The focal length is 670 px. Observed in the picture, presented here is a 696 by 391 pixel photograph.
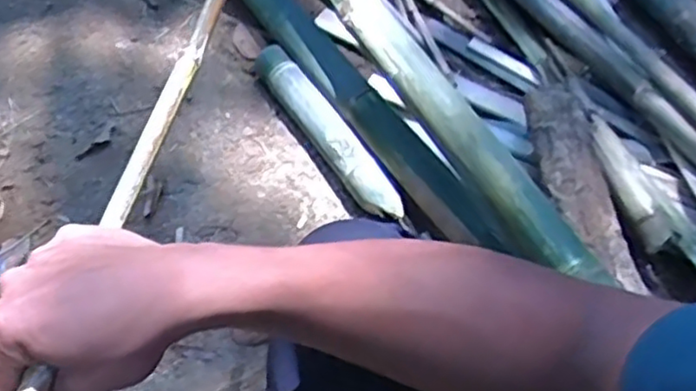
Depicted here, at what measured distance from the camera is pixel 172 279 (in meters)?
0.321

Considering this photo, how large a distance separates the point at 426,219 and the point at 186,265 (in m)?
0.684

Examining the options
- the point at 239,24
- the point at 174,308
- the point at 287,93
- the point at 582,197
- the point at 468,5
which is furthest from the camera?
the point at 468,5

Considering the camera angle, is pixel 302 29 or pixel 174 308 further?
pixel 302 29

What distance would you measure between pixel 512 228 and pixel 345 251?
0.513m

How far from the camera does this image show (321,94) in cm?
108.9

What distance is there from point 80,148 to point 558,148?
2.400ft

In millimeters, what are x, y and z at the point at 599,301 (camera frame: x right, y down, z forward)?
(134, 57, 374)

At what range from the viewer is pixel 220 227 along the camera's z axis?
101.8 centimetres

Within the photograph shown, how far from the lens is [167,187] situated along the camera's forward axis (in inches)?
40.43

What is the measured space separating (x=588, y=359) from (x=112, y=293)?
0.776 feet

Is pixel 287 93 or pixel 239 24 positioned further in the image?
pixel 239 24

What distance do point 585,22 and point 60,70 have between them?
918 mm

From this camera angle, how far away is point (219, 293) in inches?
12.45

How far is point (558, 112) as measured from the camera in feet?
3.440

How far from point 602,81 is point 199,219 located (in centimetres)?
72.7

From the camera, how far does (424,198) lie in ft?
3.215

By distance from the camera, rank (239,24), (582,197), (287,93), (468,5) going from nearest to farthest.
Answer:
(582,197)
(287,93)
(239,24)
(468,5)

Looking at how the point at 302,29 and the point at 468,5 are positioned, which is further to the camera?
the point at 468,5

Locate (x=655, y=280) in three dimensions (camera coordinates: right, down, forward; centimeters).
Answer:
(44.4, 12.4, 101.8)

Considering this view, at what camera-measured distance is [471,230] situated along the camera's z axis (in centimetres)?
92.9

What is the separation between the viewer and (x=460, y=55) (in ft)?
4.162

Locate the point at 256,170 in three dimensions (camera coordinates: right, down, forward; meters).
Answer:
(-0.146, -0.040, 1.061)
